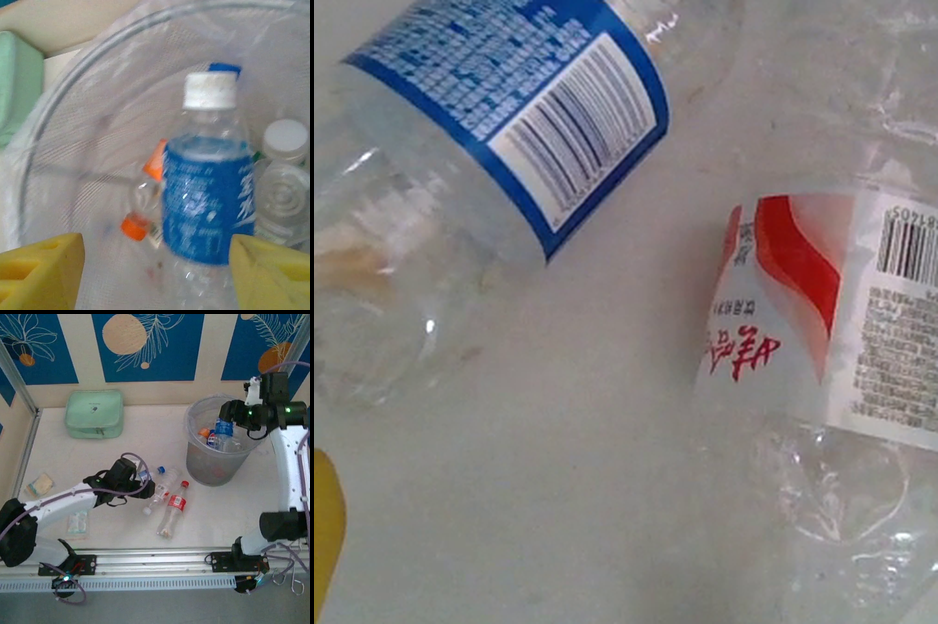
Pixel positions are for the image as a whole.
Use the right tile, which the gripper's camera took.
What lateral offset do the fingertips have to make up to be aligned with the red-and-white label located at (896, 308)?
Right: 0.042 m

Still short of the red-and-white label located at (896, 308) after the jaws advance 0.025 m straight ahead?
Yep

